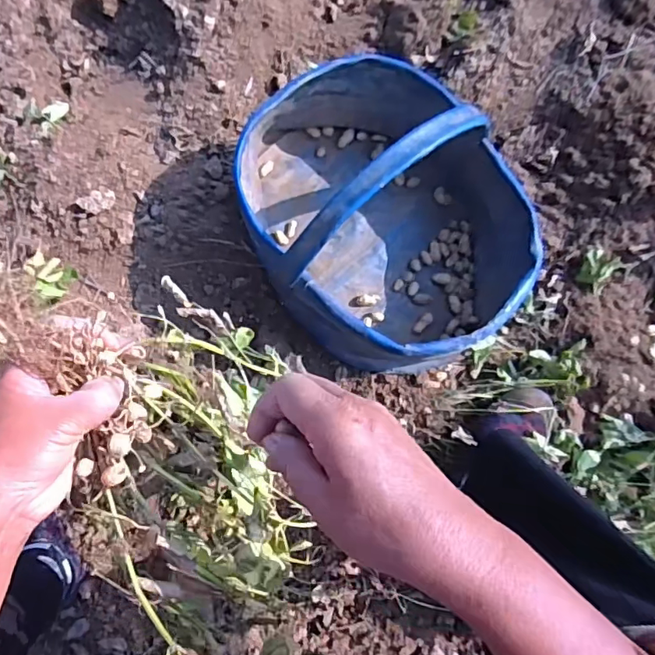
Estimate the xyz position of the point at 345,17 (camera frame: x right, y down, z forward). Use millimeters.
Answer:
(12, -442, 856)

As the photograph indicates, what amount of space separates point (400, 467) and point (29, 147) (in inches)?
27.89

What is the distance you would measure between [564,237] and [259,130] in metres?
0.45

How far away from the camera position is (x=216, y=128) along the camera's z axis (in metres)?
0.76

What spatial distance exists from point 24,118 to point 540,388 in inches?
31.31

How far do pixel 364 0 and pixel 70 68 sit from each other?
1.461 ft

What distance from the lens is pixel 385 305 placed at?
2.443 ft

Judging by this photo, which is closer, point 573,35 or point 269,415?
point 269,415

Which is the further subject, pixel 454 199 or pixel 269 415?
pixel 454 199

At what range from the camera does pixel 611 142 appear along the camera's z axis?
865 mm

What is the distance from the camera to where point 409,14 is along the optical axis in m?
0.82

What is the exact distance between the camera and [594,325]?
0.79m

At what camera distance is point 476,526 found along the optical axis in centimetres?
23.8

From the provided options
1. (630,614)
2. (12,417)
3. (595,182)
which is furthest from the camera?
(595,182)

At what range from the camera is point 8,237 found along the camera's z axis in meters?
0.68

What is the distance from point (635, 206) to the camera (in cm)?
82.2

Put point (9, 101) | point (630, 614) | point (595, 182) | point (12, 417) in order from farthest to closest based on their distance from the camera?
1. point (595, 182)
2. point (9, 101)
3. point (630, 614)
4. point (12, 417)

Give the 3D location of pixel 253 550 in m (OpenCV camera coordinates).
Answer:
(-0.055, 0.163, 0.354)

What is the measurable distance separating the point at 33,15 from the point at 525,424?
0.88 meters

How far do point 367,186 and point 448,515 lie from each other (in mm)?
398

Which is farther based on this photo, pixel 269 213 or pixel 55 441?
pixel 269 213

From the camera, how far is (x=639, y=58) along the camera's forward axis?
34.76 inches

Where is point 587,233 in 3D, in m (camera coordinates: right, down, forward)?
(0.344, -0.116, 0.821)
